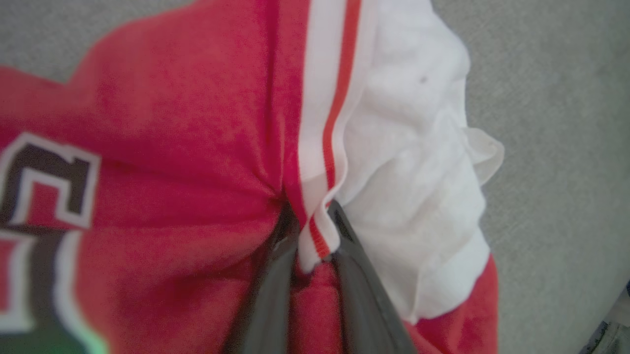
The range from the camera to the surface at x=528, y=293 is 14.0 centimeters.
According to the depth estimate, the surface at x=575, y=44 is 15.3 centimeters from the camera.
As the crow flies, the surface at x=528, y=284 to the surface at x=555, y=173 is 7.0 centimeters.
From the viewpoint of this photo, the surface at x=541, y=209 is 14.0 centimeters away.
